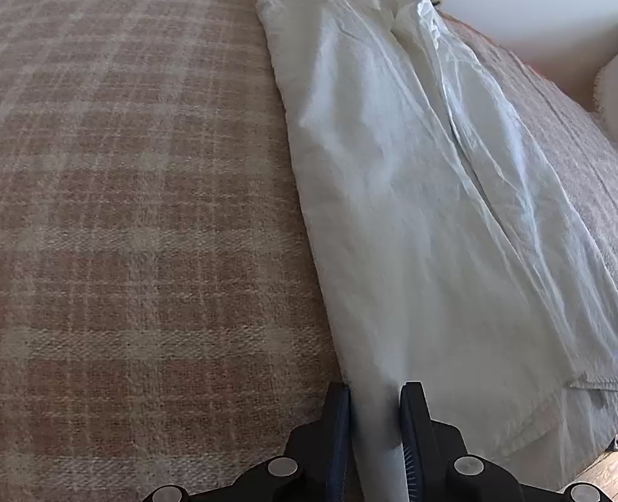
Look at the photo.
Of the point at 94,395 and the point at 400,246, the more distant from the viewpoint is the point at 400,246.
In camera coordinates, the plaid pink bed at 73,195 has a depth of 13.1cm.
The point at 304,164 is at a depth of 16.4cm.
Measured point to point, the point at 551,196 and the plaid pink bed at 73,195 are 28.1cm apart.
distance from the point at 264,395 to the point at 464,268 is roughly 10.3cm
The range from the camera to the point at 551,196 is 22.7cm.
Of the point at 264,395 and the point at 464,268, nearest the camera position is the point at 264,395.
Judging by eye, the point at 497,449 is 12.0cm from the camera.
